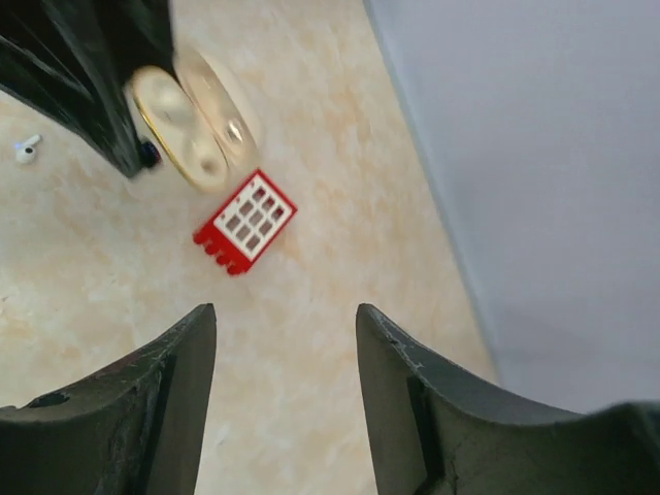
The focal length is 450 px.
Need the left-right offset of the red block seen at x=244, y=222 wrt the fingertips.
Around 5.0 centimeters left.
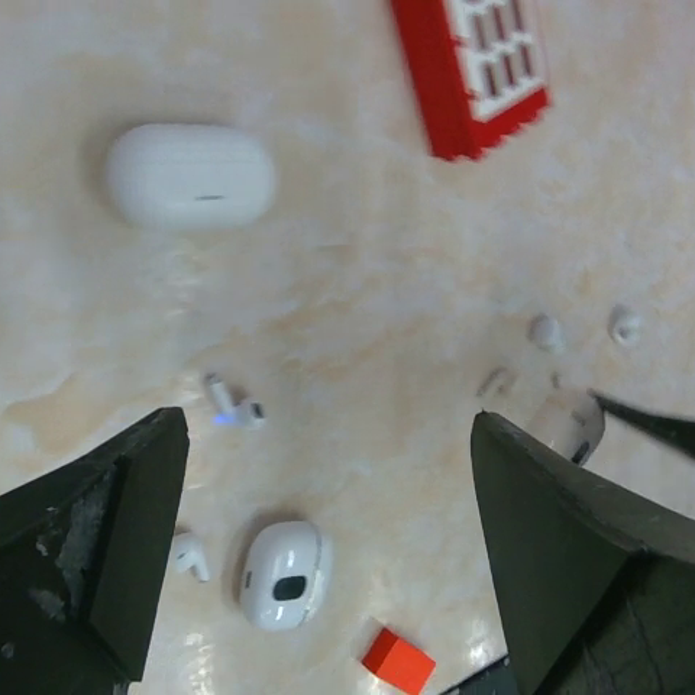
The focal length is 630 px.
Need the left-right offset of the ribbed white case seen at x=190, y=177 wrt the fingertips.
Around 5.0 centimeters left.
